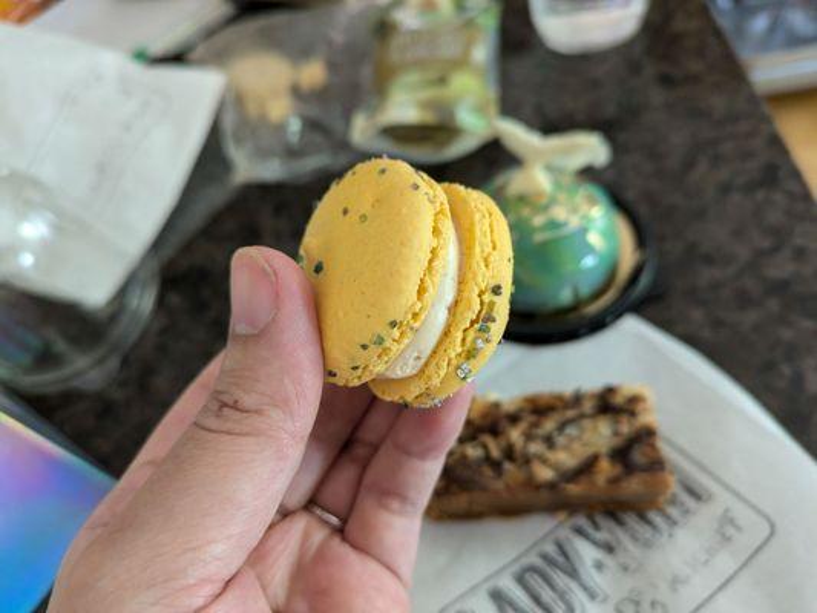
the chocolate chip cookie bar at (557, 457) grasp width: 4.7 centimetres.
the chocolate chip cookie bar at (557, 457) / the green dome dessert at (557, 218) distance: 11.1 centimetres.
lens-to-green dome dessert at (557, 218) distance: 55.8 centimetres.
the chocolate chip cookie bar at (557, 457) distance to camera: 51.5 centimetres.
the green dome dessert at (557, 218) overall length: 7.9 centimetres.
